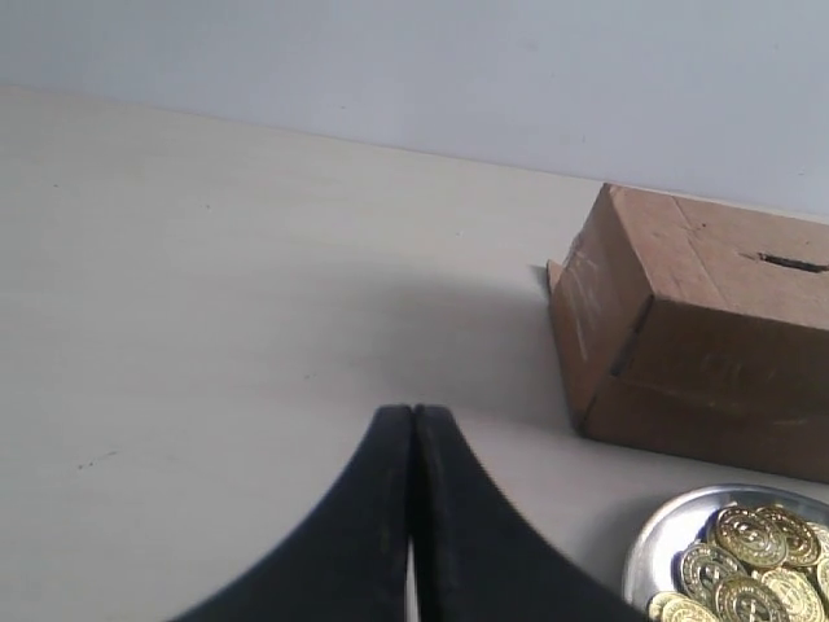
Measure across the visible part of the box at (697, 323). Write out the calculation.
True size: about 16.6 cm
Endpoints: (673, 453), (720, 204)
Apparent size = sqrt((720 - 673)^2 + (453 - 204)^2) = 253 px
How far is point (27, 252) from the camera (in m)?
0.429
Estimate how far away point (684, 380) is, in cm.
34.1
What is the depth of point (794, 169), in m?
0.710
